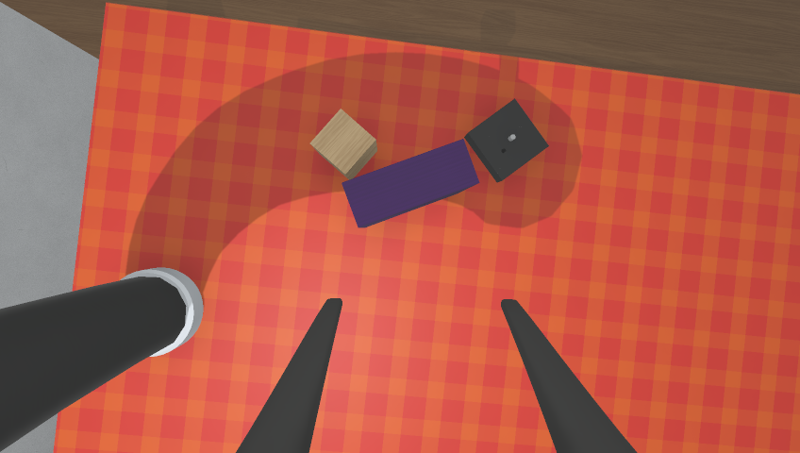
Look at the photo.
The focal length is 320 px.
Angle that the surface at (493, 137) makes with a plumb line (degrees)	90 deg
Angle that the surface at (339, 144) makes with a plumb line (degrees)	90 deg
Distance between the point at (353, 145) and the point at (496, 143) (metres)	0.154m
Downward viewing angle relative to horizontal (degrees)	88 deg
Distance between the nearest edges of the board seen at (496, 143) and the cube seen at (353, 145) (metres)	0.099m
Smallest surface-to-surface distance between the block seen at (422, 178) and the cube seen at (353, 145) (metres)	0.014m
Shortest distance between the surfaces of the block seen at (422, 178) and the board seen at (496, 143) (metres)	0.034m
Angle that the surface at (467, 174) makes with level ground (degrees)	0 deg
